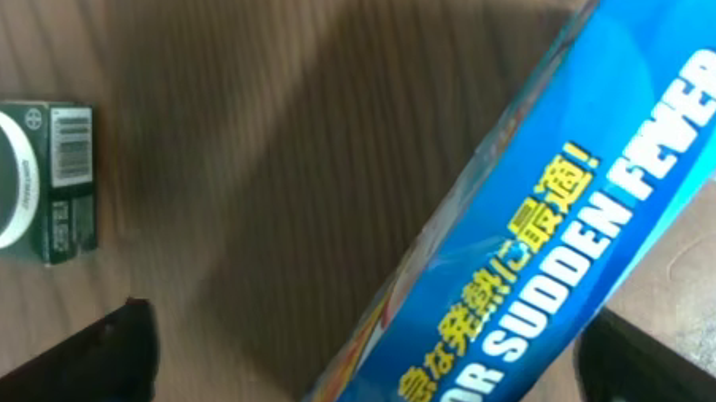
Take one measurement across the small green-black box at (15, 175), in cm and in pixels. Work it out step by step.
Actual size ≈ 5.9 cm
Endpoints: (15, 102), (15, 256)
Size in pixels = 256 - 102 = 154 px
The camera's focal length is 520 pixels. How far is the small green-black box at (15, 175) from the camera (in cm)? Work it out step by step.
Distance = focal length · actual size / size in pixels = 520 · 5.9 / 154 = 19.9 cm
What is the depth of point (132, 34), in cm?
20.5
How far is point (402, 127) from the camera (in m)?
0.174
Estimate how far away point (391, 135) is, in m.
0.176
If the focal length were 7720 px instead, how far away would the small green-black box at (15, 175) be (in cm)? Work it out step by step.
Distance = focal length · actual size / size in pixels = 7720 · 5.9 / 154 = 295.8 cm
